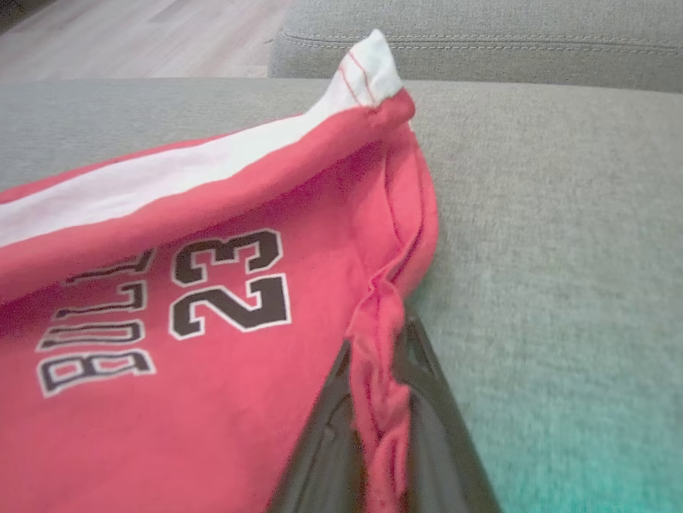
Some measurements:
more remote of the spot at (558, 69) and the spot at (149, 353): The spot at (558, 69).
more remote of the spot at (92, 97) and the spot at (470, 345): The spot at (92, 97).
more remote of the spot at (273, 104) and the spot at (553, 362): The spot at (273, 104).
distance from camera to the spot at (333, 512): 5.3 centimetres.
